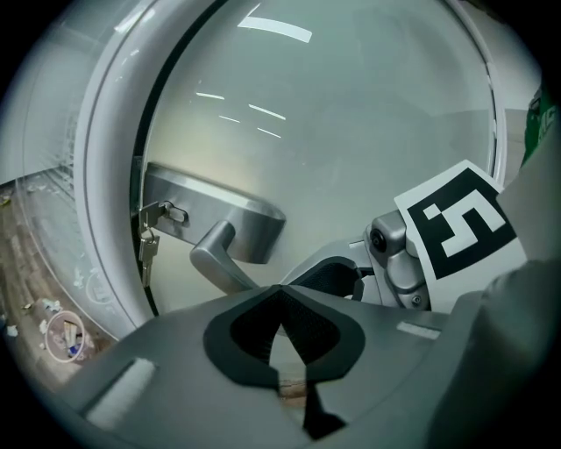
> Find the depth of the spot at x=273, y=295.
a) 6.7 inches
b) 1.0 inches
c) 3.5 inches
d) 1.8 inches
c) 3.5 inches
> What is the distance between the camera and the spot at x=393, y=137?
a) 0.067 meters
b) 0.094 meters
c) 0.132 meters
c) 0.132 meters
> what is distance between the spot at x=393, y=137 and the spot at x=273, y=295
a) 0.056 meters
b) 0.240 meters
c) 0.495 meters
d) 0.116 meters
b) 0.240 meters
